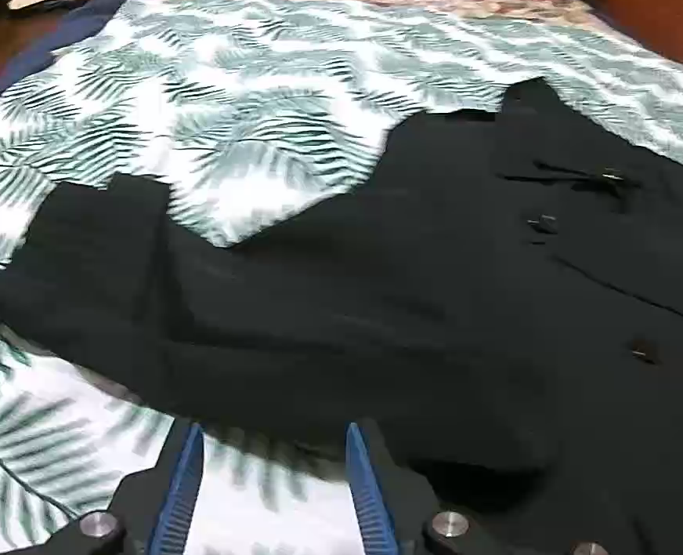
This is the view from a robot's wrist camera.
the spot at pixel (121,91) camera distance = 44.7 centimetres.
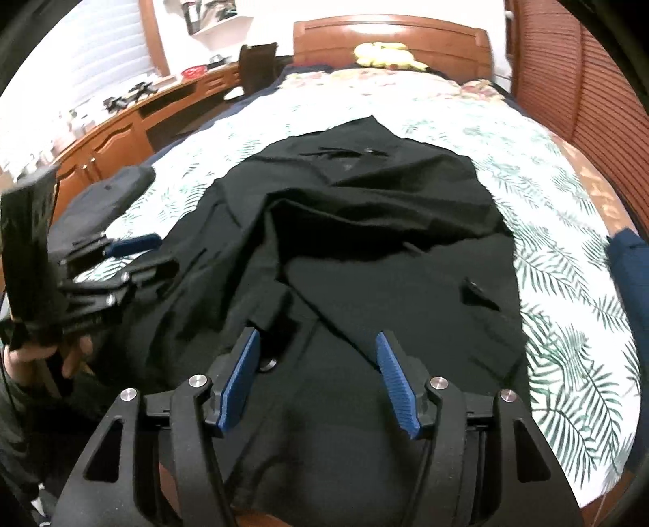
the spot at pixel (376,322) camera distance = 17.7 centimetres.
